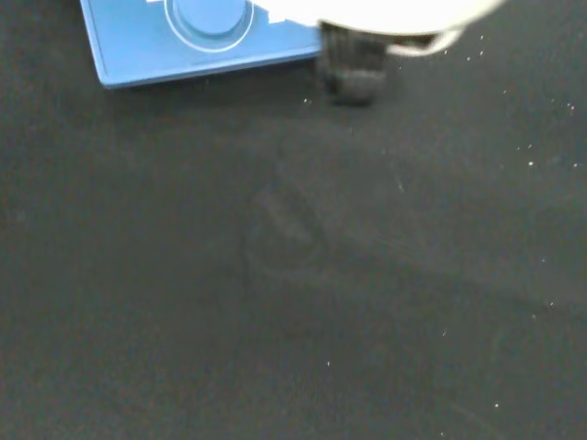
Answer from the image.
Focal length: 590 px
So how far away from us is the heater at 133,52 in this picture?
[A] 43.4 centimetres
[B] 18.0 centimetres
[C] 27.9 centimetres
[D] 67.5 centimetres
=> C
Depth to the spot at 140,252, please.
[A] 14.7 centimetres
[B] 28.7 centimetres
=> B
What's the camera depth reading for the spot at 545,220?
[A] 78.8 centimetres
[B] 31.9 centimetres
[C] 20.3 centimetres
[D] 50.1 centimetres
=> B
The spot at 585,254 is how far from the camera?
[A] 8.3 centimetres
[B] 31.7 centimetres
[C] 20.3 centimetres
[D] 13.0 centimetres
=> B
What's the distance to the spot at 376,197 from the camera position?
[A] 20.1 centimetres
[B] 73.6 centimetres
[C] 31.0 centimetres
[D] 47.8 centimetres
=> C
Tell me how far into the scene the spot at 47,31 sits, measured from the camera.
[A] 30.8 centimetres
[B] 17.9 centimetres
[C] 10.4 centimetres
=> A
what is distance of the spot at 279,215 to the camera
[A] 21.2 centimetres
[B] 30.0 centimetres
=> B
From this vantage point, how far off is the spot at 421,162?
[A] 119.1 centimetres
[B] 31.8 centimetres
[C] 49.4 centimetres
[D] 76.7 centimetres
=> B
